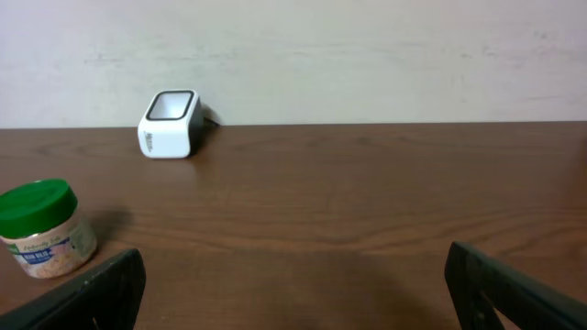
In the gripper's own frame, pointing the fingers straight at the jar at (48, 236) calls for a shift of 0.23 m to the left and 0.11 m down.
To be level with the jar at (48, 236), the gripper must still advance 0.15 m.
